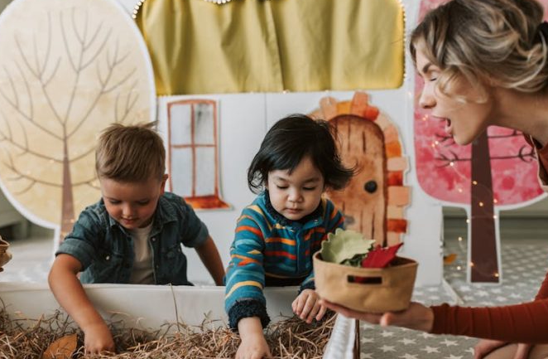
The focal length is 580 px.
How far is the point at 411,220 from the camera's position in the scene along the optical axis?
2.17 metres

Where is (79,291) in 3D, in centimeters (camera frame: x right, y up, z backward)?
(-42, -24, -128)

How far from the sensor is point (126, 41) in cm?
230

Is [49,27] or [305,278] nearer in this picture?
[305,278]

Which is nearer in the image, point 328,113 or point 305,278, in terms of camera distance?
point 305,278

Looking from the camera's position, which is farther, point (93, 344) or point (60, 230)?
point (60, 230)

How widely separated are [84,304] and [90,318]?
0.04 meters

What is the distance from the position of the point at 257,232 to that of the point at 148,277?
0.47 metres

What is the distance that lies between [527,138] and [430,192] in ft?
3.59

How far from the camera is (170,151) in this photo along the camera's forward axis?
7.52ft

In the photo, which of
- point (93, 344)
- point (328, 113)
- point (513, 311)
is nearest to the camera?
point (513, 311)

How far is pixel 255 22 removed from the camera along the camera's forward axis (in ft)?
7.30

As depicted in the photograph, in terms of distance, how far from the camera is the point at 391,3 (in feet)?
7.06

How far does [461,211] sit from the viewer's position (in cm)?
298

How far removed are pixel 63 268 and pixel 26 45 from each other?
55.1 inches

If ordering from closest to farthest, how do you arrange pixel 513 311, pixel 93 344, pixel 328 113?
pixel 513 311
pixel 93 344
pixel 328 113

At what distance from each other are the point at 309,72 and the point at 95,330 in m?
1.34

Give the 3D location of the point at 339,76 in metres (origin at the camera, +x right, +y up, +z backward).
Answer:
(0.25, 0.40, -2.22)

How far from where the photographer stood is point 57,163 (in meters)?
2.40

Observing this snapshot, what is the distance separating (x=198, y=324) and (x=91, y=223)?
0.37m

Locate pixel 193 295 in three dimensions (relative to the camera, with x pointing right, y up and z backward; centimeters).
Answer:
(-18, -27, -133)

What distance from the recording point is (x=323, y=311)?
1116 millimetres

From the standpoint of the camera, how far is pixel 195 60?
7.58ft
